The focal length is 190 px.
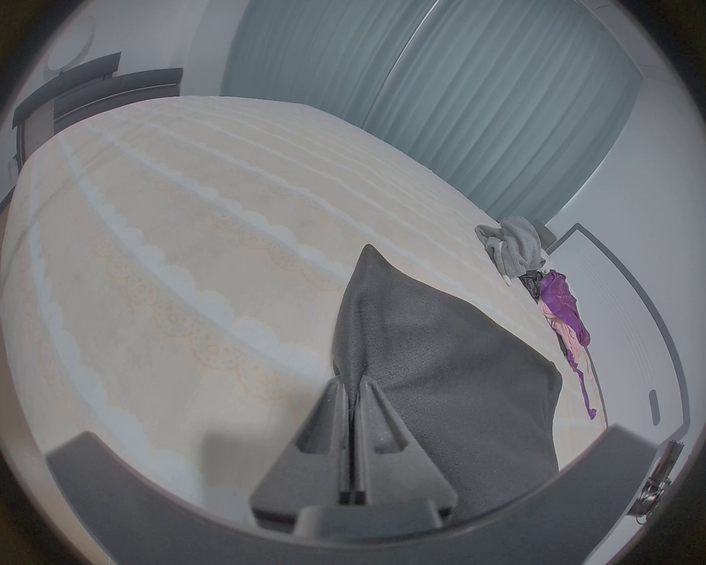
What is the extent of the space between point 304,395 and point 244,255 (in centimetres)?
9.6

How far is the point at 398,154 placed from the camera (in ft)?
2.59

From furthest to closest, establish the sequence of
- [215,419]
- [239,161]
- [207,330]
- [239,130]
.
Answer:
[239,130] → [239,161] → [207,330] → [215,419]

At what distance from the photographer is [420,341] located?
0.13 m

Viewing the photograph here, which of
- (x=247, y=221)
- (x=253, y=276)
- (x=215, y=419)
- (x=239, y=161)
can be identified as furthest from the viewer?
(x=239, y=161)

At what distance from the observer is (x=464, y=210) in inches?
23.50

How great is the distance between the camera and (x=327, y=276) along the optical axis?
5.51 inches

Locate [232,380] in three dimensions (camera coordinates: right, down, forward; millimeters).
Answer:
(-57, 46, 75)

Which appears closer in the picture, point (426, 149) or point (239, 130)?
point (239, 130)

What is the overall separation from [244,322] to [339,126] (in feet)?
2.92

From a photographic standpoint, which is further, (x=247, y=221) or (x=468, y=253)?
(x=468, y=253)

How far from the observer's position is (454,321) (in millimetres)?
161

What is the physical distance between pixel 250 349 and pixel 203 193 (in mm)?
148

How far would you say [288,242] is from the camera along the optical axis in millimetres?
143

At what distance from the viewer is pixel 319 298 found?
4.95 inches

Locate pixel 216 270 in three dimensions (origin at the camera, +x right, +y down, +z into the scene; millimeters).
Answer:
(-84, -7, 103)

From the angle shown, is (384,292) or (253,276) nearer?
(253,276)

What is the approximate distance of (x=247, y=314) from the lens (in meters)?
0.10

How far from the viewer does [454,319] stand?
0.536 ft

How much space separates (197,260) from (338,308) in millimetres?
98

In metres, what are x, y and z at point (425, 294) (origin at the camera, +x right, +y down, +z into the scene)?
(0.066, 0.010, 0.164)

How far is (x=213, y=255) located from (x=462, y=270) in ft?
0.96

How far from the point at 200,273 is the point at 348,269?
0.11 meters
